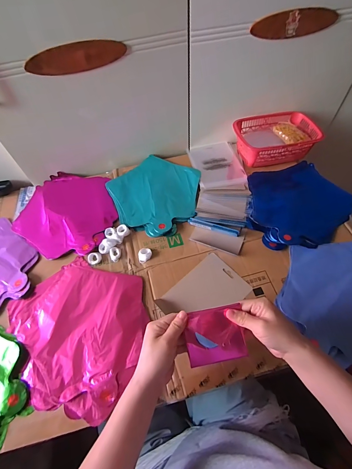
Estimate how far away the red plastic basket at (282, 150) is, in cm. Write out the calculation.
Edges: (236, 146), (323, 133)
Physical span ≈ 23.9 cm
Apparent span = sqrt((323 - 236)^2 + (146 - 133)^2) = 88 px
Focal length ≈ 250 px
Distance from the camera = focal length * physical span / apparent span = 250 * 23.9 / 88 = 67.9 cm
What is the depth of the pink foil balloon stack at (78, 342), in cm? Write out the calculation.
Edges: (78, 257), (78, 419)
Physical span ≈ 30.4 cm
Apparent span = 419 - 257 = 162 px
Distance from the camera = focal length * physical span / apparent span = 250 * 30.4 / 162 = 46.9 cm
